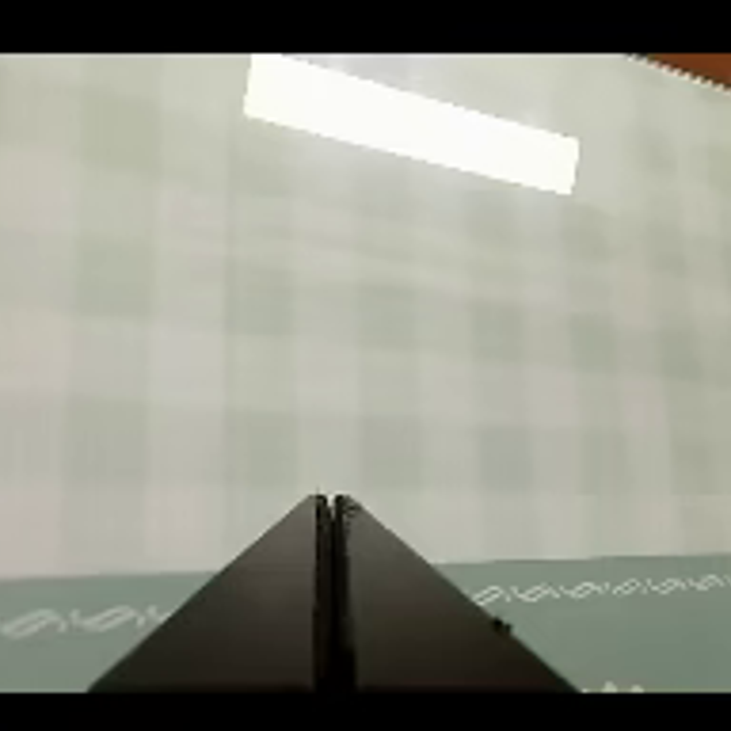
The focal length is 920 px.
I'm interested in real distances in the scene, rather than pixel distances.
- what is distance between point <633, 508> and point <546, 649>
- 11.3 cm
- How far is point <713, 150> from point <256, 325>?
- 42.5 cm
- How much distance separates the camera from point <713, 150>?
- 70.9 cm
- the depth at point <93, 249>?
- 43.8 cm
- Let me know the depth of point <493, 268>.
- 56.3 cm
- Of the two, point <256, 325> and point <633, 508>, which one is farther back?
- point <633, 508>
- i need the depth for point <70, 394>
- 41.4 cm
